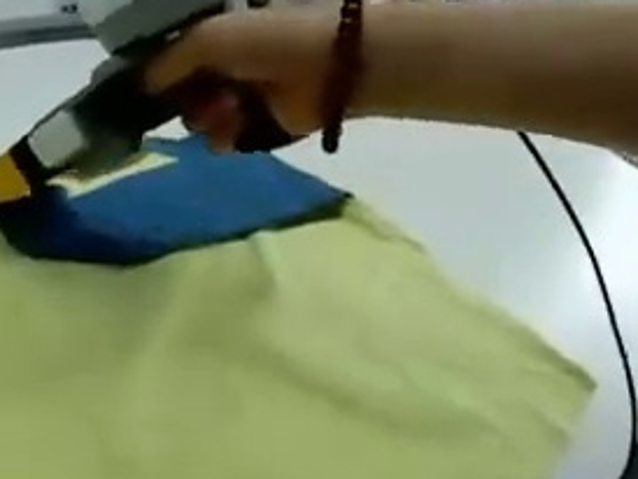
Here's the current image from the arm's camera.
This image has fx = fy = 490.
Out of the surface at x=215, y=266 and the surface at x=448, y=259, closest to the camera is the surface at x=215, y=266.
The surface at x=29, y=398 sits 183 millimeters from the camera.
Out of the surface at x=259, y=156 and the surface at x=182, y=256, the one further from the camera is the surface at x=259, y=156.
